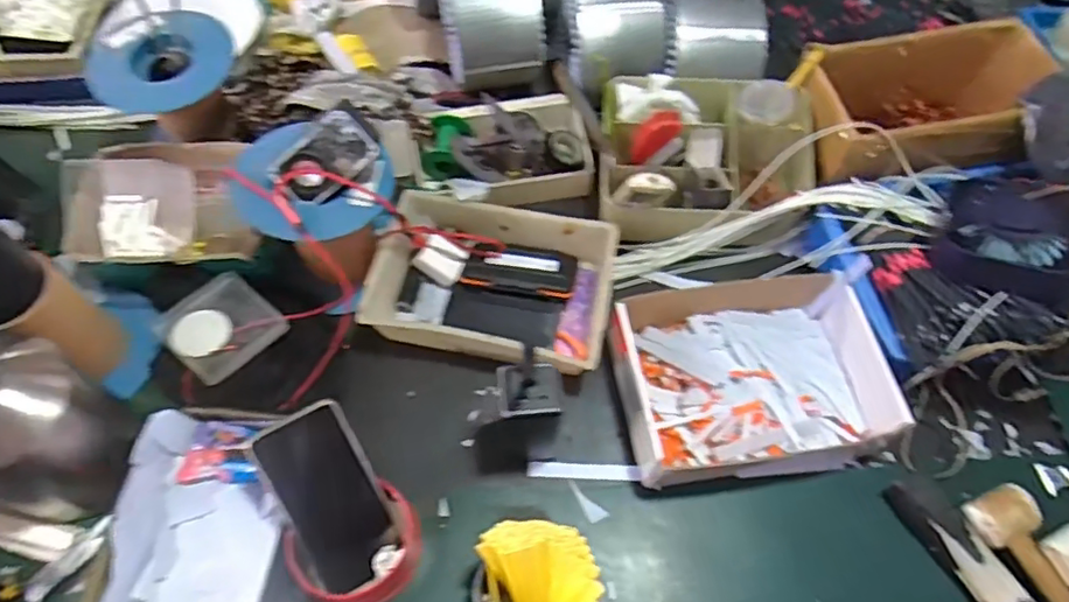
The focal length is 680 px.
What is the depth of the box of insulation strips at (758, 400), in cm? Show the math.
Edge pixels: (618, 396), (886, 360)
Actual size across the line of sight ≈ 26.9 cm
Size in the image = √((886 - 618)² + (396 - 360)²) = 270 px
Distance from the camera = focal length · actual size / size in the image = 680 · 26.9 / 270 = 67.7 cm
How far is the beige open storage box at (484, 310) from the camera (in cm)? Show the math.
Edge pixels: (373, 257), (611, 302)
Actual size across the line of sight ≈ 26.1 cm
Size in the image = √((611 - 373)² + (302 - 257)²) = 242 px
Distance from the camera = focal length · actual size / size in the image = 680 · 26.1 / 242 = 73.3 cm
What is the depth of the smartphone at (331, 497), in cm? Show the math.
Edge pixels: (285, 418), (373, 578)
Actual size across the line of sight ≈ 15.5 cm
Size in the image = √((373 - 285)² + (578 - 418)²) = 183 px
Distance from the camera = focal length · actual size / size in the image = 680 · 15.5 / 183 = 57.6 cm
